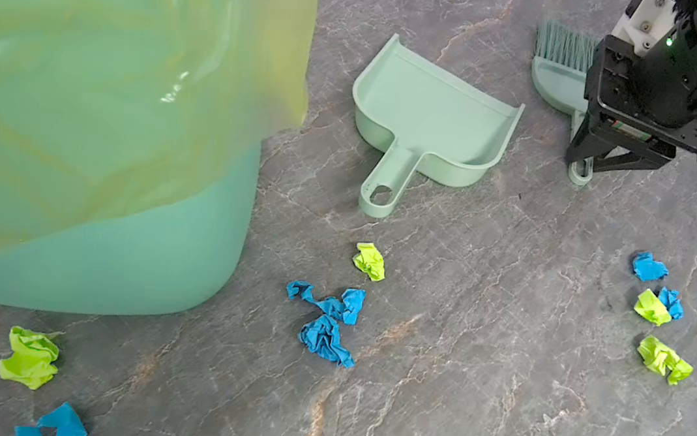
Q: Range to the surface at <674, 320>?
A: 13.2 inches
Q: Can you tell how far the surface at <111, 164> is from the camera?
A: 6.0 inches
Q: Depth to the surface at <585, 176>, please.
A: 15.5 inches
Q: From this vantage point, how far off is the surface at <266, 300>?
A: 12.6 inches
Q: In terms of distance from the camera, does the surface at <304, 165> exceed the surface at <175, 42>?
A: yes
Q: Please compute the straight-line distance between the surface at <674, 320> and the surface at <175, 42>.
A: 15.7 inches
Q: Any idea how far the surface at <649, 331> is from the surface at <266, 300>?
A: 12.0 inches
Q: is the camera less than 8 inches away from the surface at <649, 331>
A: no
